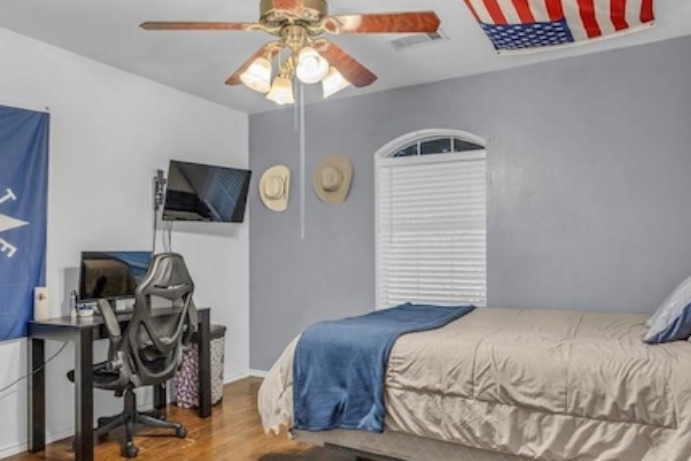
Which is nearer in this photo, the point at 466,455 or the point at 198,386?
the point at 466,455

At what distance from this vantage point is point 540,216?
3.90 meters

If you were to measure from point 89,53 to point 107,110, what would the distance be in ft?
1.28

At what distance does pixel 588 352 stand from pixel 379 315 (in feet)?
4.71

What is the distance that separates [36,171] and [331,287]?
246 cm

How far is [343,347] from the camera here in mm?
2618

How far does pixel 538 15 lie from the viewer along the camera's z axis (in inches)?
120

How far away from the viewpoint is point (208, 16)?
3.11m

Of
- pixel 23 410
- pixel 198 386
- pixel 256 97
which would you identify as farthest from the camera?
pixel 256 97

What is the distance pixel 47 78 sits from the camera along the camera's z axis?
348 centimetres

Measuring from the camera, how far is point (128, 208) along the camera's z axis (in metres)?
3.98

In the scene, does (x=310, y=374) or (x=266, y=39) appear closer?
(x=310, y=374)

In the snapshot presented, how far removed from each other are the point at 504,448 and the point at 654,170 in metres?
2.31

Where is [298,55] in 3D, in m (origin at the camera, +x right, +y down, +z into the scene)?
(-0.22, -0.83, 2.57)

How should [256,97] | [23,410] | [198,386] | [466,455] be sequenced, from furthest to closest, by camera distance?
[256,97] → [198,386] → [23,410] → [466,455]

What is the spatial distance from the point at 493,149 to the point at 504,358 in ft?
7.26

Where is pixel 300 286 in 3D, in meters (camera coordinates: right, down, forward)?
(-0.42, 0.52, 4.89)

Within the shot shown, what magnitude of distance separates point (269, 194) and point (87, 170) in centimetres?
167

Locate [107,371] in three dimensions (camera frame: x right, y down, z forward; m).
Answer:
(-1.52, 0.90, 3.33)

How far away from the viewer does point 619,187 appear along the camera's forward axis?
3.65 meters

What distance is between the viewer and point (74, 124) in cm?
363

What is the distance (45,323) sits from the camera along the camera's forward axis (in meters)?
3.20

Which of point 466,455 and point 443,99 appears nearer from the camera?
point 466,455
